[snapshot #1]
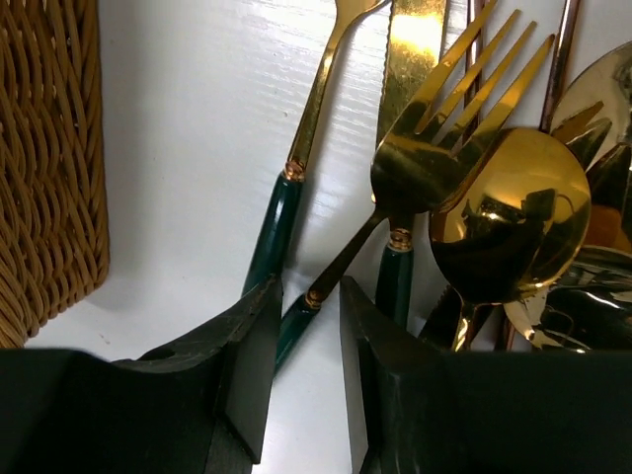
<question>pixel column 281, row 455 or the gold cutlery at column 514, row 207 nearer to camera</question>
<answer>gold cutlery at column 514, row 207</answer>
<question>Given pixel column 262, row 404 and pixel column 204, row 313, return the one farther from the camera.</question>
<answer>pixel column 204, row 313</answer>
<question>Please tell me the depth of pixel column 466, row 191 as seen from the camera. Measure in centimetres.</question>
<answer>10.3</answer>
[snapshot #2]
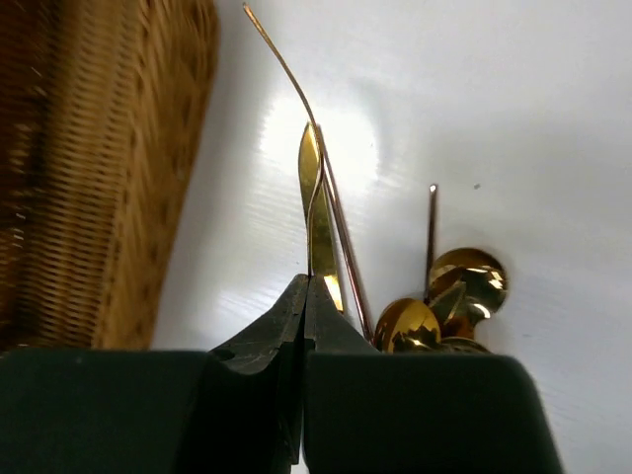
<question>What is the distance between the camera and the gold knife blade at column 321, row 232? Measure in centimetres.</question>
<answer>23.1</answer>
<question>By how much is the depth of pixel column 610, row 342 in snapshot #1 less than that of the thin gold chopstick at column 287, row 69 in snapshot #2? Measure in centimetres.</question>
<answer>12.7</answer>
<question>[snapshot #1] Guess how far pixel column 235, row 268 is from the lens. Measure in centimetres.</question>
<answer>17.1</answer>
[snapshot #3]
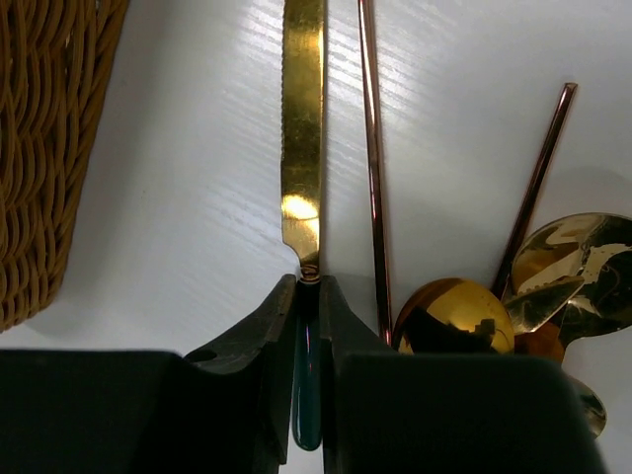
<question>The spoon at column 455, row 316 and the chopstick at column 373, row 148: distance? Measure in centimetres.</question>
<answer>6.1</answer>
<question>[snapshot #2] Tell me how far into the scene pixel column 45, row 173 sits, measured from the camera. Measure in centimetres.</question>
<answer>26.9</answer>
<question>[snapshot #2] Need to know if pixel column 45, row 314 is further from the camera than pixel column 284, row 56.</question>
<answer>yes</answer>
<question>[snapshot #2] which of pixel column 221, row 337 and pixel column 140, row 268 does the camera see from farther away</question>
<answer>pixel column 221, row 337</answer>
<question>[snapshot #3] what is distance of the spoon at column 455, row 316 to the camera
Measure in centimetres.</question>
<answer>12.5</answer>
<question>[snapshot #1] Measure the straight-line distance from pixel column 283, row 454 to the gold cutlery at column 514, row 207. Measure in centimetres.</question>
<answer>18.9</answer>
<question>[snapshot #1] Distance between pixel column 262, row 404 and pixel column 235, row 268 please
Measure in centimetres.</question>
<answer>7.5</answer>
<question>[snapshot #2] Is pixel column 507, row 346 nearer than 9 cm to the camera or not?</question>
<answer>no</answer>
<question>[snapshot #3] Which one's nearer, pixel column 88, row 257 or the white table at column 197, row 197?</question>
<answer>white table at column 197, row 197</answer>
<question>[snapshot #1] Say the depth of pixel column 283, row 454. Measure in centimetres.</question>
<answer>21.5</answer>
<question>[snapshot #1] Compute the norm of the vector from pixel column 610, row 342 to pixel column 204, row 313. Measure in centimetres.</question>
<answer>16.3</answer>
